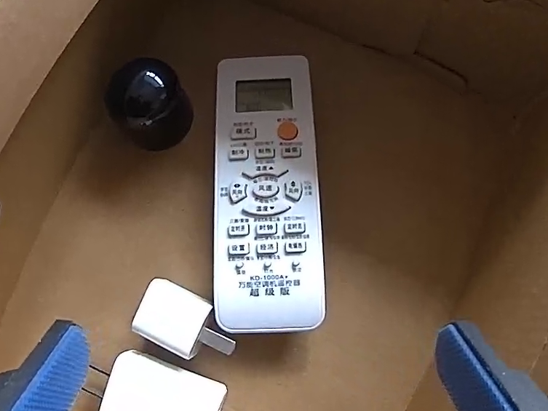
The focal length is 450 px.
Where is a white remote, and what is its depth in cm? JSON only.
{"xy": [267, 216], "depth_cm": 19.8}
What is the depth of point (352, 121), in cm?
22.7
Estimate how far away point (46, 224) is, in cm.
22.5
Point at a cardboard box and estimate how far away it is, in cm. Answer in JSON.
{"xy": [477, 62], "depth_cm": 20.2}
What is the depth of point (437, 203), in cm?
21.6
